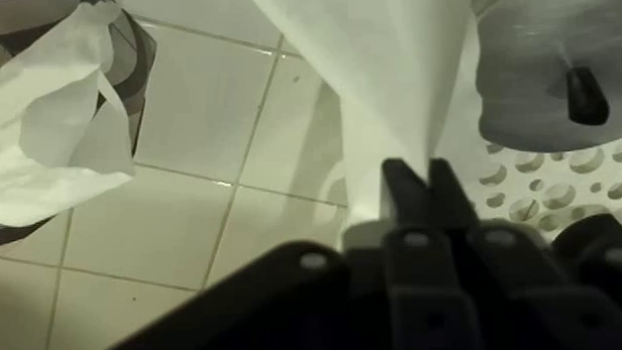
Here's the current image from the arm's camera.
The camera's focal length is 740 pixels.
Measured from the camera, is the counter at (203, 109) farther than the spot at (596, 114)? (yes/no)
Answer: Yes
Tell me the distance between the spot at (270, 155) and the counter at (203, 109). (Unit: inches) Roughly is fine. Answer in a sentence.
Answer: A straight line from the spot at (270, 155) to the counter at (203, 109) would be 2 inches long.
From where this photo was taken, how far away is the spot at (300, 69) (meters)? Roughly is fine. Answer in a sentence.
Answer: Along the camera's viewing axis, the spot at (300, 69) is 0.49 meters out.
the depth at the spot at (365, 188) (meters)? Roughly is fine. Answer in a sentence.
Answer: Along the camera's viewing axis, the spot at (365, 188) is 0.18 meters out.
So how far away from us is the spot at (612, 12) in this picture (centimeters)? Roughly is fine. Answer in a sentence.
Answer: The camera is separated from the spot at (612, 12) by 41 centimeters.
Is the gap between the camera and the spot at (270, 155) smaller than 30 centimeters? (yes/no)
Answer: No
